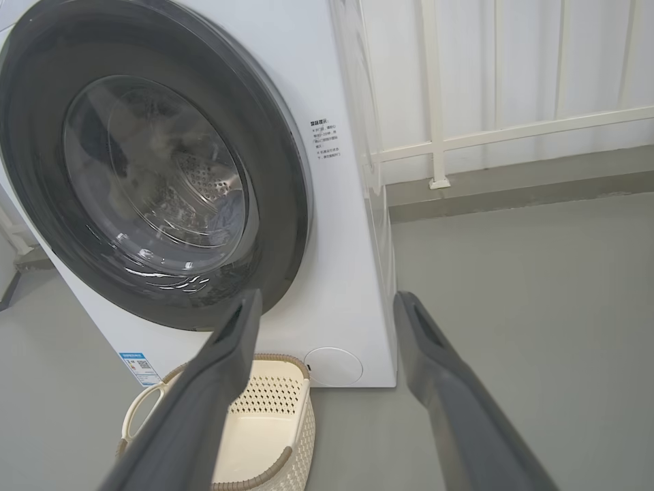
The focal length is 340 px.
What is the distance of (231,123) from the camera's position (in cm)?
37.7

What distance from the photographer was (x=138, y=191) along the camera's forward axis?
1.714 ft

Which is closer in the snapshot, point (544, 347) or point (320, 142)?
point (320, 142)

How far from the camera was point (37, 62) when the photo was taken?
370 millimetres

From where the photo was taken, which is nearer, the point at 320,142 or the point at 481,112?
the point at 320,142

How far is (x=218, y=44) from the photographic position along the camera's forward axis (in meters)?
0.325

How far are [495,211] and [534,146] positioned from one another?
260mm

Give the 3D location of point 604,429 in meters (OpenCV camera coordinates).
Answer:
(0.388, 0.257, 0.462)

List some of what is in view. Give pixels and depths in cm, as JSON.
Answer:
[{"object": "white railing", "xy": [528, 127], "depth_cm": 105.8}]

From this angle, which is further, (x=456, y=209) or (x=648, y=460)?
(x=456, y=209)

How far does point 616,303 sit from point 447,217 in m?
0.563

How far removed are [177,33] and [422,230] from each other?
932 mm

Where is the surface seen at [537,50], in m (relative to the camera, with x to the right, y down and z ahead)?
(0.614, -0.566, 0.967)

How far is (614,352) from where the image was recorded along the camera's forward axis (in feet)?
1.857

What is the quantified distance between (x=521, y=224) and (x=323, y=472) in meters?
0.879

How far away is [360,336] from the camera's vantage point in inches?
20.87

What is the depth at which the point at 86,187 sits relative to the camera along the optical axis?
1.640ft

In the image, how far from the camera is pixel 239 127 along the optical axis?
372 mm
